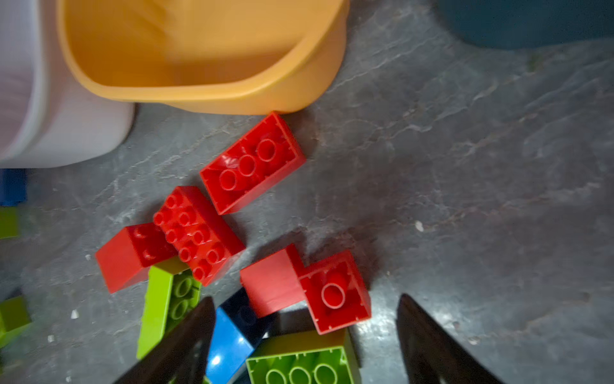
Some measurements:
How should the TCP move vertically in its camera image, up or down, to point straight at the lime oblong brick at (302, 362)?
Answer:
down
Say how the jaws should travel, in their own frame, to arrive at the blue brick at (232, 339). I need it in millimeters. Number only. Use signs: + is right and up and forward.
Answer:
-41, -47, 15
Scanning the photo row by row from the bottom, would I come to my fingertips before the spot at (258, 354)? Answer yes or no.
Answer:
No
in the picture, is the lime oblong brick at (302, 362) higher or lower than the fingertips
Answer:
Lower
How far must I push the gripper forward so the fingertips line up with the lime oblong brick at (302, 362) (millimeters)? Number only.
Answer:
10
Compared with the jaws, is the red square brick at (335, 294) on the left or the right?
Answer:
right
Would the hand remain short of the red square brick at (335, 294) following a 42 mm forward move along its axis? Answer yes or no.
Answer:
No
